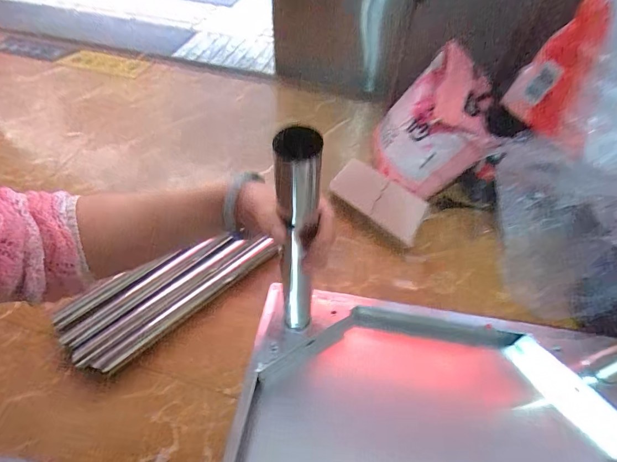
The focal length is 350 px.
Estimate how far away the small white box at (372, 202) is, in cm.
62.1
